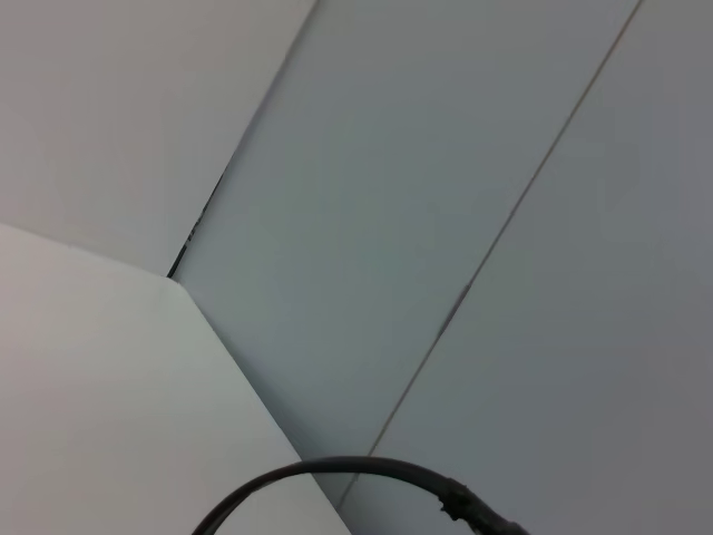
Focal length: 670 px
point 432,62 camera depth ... 600 mm
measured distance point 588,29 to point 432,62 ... 147 mm
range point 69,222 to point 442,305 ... 426 mm
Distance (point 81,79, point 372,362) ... 395 mm
